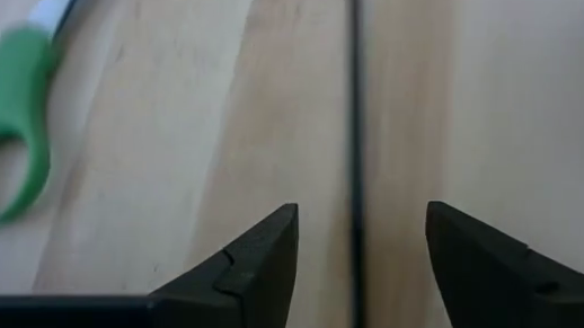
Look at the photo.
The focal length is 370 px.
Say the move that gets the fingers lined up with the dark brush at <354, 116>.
0.2 cm to the left; 2.4 cm up
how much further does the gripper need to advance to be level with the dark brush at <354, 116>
2.8 cm
